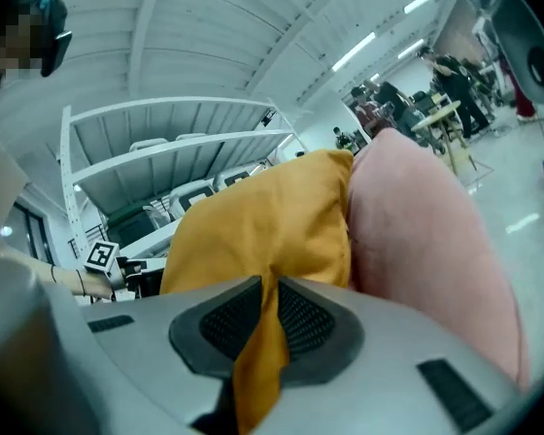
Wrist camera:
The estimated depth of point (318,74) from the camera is 246.4 cm.
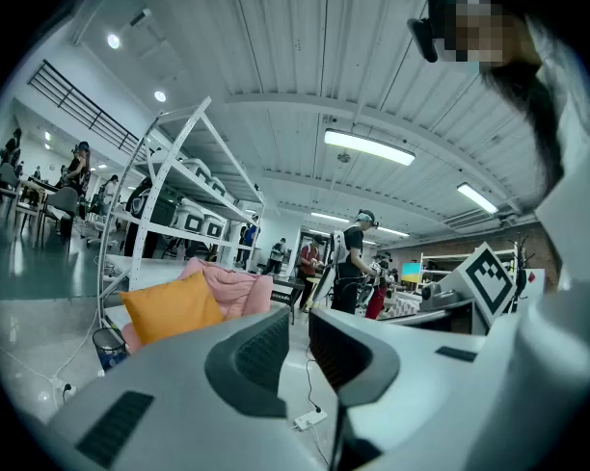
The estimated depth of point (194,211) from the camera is 121.5 cm.
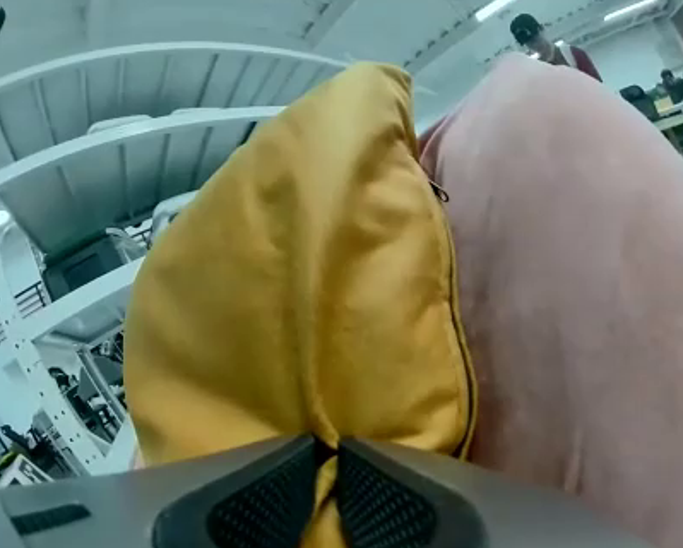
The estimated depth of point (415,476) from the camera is 6.5 cm.
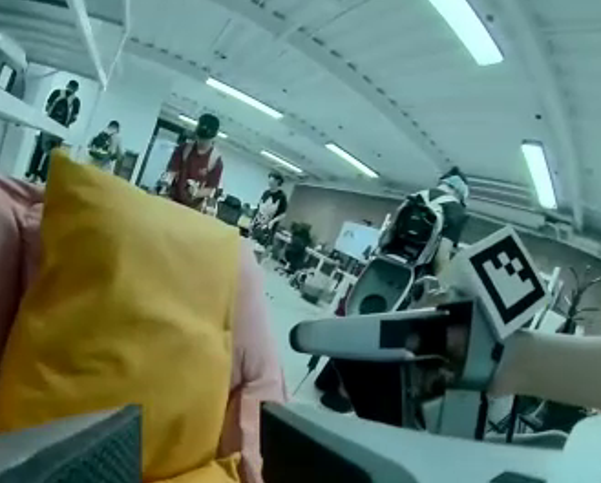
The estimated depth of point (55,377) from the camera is 20.3 cm.
